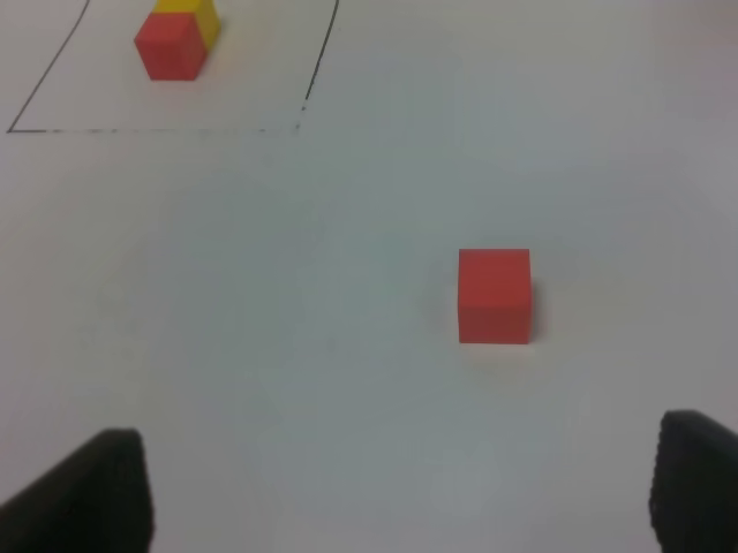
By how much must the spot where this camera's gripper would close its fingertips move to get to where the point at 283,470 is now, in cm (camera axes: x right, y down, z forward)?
(-4.9, 7.2, 25.2)

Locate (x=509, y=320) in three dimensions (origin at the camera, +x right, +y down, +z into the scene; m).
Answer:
(0.076, 0.024, 0.389)

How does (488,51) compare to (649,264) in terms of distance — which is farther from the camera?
(488,51)

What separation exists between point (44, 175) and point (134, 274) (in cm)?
14.1

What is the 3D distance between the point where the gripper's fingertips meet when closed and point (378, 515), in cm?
24.8

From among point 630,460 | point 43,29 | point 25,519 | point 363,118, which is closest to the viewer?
point 25,519

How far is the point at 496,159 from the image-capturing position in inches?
19.87

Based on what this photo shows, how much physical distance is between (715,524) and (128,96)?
59.1 centimetres

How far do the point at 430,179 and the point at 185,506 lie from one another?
0.884ft

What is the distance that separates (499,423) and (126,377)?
219mm

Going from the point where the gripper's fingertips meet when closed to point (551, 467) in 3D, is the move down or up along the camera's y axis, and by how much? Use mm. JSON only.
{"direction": "down", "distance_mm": 66}

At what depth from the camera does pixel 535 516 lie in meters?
0.344

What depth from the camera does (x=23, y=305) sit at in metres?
0.463

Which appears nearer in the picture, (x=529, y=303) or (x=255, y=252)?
(x=529, y=303)

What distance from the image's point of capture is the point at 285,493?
1.193ft

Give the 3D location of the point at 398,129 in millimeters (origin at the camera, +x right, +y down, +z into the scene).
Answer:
(20, -113, 537)

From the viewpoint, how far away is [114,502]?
0.105 m

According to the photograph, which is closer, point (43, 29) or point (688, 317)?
point (688, 317)

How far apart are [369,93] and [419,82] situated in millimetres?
42

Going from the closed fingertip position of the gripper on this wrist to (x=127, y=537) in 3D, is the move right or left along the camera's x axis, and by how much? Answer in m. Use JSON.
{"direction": "left", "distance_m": 0.040}

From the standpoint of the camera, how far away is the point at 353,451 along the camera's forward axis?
0.374 m

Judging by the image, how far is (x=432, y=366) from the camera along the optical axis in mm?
402

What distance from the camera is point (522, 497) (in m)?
0.350

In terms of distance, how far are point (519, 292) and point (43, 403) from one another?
0.282 metres

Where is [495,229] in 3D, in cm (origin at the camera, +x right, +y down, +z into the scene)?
(8.1, -3.2, 46.3)

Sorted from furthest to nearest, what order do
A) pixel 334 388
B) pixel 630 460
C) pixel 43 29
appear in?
pixel 43 29, pixel 334 388, pixel 630 460

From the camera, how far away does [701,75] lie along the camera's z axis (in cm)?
53.9
